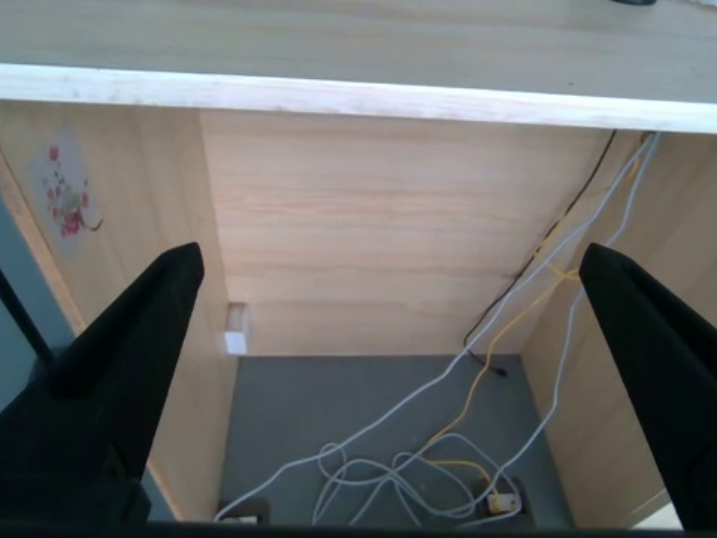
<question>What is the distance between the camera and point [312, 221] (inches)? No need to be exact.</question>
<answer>36 inches.</answer>
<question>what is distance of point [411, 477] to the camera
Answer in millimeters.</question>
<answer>1044 millimeters.</answer>
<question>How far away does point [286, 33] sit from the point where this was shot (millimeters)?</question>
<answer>274 millimeters.</answer>
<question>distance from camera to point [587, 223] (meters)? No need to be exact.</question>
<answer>0.94 meters.</answer>
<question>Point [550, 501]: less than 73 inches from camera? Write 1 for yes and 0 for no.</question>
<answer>1</answer>
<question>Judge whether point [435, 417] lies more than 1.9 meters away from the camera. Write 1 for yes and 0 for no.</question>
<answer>0</answer>
